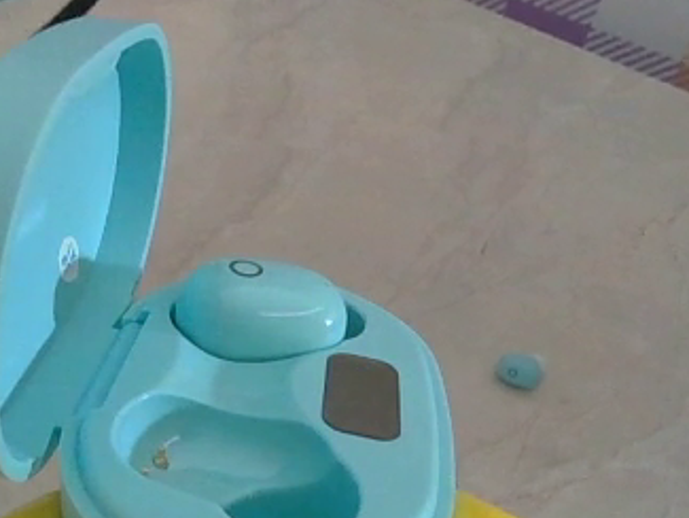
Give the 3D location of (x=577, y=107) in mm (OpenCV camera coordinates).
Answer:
(180, -118, 668)

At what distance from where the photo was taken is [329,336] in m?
0.102

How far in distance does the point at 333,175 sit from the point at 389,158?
0.154 ft

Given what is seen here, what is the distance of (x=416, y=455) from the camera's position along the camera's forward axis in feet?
0.276

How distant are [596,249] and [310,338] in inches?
18.31

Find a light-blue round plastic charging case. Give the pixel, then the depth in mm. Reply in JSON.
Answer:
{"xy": [287, 472], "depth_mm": 85}

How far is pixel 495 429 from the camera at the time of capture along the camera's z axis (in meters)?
0.417

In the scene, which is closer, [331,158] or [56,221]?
[56,221]

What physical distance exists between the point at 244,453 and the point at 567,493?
0.341m

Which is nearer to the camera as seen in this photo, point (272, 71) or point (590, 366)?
point (590, 366)

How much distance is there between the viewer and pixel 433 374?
3.95 inches

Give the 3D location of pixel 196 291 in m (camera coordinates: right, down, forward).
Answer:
(-0.018, 0.004, 0.100)

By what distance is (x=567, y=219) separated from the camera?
555 millimetres

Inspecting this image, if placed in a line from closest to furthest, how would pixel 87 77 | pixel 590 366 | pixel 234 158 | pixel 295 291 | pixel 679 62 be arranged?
pixel 87 77, pixel 295 291, pixel 590 366, pixel 234 158, pixel 679 62

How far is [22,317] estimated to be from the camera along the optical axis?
87 millimetres

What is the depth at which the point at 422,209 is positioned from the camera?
541 millimetres

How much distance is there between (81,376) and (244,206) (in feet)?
1.403

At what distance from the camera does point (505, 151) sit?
0.605 meters
